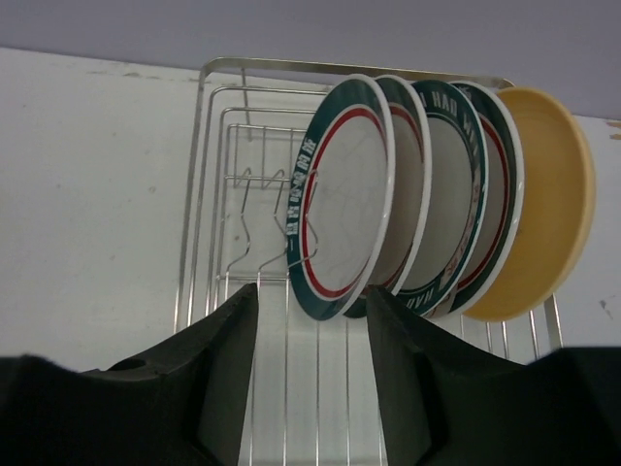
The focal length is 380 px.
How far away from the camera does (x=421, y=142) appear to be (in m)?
0.25

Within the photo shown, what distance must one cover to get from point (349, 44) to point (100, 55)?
0.960ft

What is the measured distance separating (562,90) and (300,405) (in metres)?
0.48

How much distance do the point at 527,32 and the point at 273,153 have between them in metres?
0.29

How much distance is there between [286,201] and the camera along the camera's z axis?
16.81 inches

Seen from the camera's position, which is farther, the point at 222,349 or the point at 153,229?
the point at 153,229

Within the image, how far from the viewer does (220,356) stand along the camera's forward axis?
0.09 m

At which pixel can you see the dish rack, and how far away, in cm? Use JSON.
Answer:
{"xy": [251, 127], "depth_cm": 44.4}

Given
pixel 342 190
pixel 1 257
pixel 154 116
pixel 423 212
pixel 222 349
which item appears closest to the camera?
pixel 222 349

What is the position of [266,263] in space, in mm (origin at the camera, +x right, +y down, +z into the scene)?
(-52, 30, 404)

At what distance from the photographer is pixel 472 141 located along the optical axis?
261mm

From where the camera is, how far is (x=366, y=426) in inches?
14.68

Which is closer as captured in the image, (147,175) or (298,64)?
(298,64)

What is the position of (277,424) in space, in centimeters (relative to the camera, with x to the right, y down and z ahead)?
(-3.6, 18.2, 36.6)

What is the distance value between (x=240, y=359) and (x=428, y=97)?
27.1cm

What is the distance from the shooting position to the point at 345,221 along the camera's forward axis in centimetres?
33.4

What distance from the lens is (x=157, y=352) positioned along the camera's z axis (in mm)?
84

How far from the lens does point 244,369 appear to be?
119 millimetres
